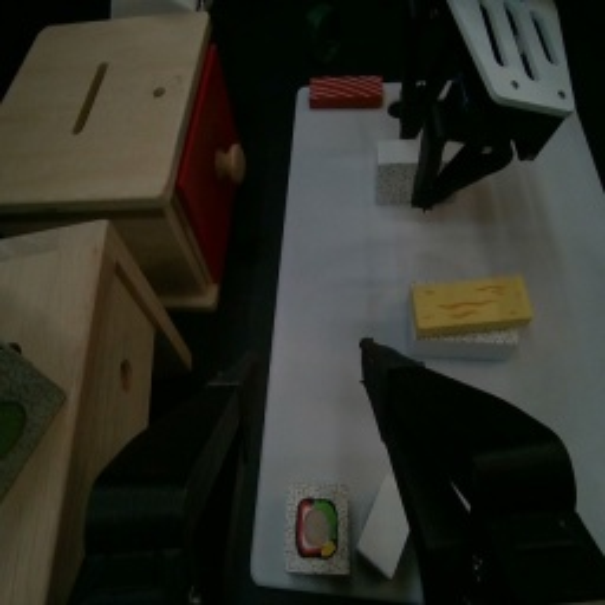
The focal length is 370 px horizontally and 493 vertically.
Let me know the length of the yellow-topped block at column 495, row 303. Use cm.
Approximately 7.3 centimetres.
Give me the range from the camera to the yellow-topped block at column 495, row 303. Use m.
Around 0.242 metres.
